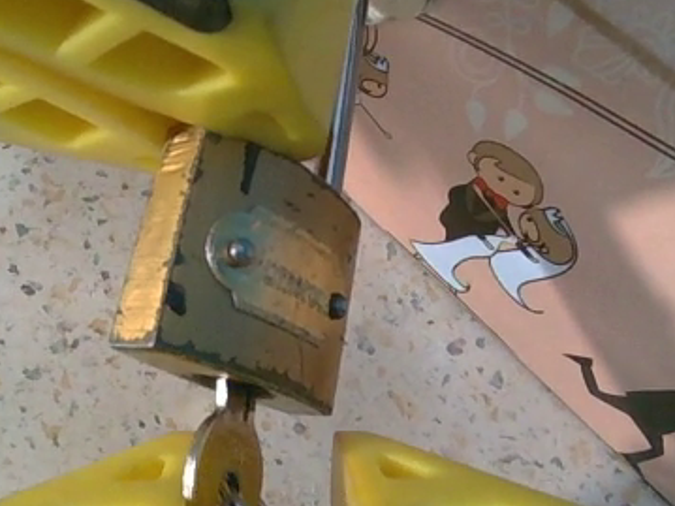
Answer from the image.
- On screen, relative to the brass padlock seen at [237, 266], is the small key seen at [226, 473] up or down?
Options: up | down
- down
- If I nudge the gripper to the left, will it move away from the pink tin seen at [634, 209]?
Options: No | Yes
- Yes
- quick one: does the pink tin seen at [634, 209] move right or left to get to the small key seen at [226, 473]?
Options: right | left
- left
- With the brass padlock seen at [237, 266] as the goal, is the required motion of the pink tin seen at [634, 209] to the left or to the right in the image?
Options: left | right
- left
- The small key seen at [226, 473] is the goal: which vertical direction on screen gets the pink tin seen at [634, 209] there?
Options: down | up
- down
